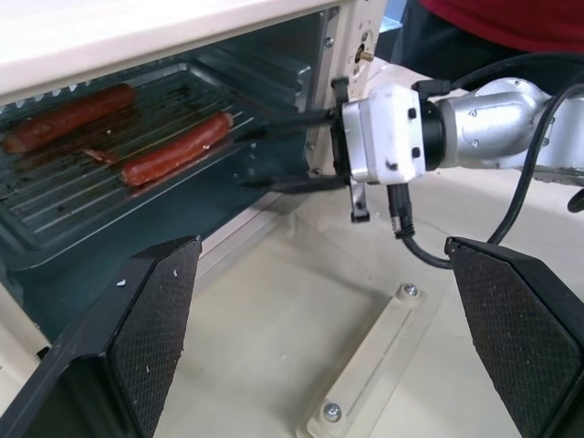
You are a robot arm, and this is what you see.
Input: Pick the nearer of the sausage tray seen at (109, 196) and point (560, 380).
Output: point (560, 380)
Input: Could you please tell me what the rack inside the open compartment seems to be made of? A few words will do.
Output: Dark metal
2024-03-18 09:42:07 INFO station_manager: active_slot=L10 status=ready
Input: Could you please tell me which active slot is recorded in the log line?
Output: The active slot is L10.
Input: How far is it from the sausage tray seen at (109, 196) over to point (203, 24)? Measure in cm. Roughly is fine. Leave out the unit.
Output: 15
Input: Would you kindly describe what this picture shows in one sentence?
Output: A robot arm with a dark two-fingered gripper reaches toward an open oven-like compartment where sausages lie on a rack, with another gripper's dark jaws visible in the foreground.
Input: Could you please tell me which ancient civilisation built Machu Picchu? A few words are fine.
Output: The Inca civilisation
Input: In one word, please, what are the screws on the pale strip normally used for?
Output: Fastening
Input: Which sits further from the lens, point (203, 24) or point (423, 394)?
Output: point (423, 394)
